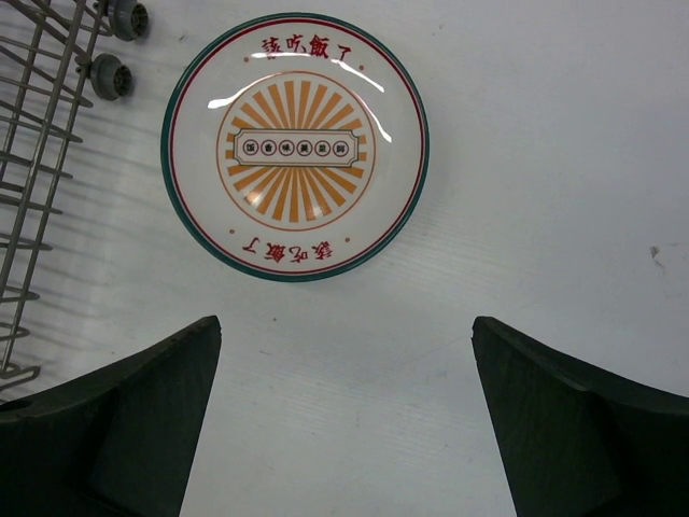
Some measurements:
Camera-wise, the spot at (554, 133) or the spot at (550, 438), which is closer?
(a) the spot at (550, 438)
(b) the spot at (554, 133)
a
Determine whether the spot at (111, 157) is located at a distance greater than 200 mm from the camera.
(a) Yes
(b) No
a
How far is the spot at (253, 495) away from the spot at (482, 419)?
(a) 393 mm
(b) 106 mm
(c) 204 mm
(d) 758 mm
c
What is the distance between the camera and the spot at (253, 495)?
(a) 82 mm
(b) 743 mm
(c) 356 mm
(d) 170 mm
c
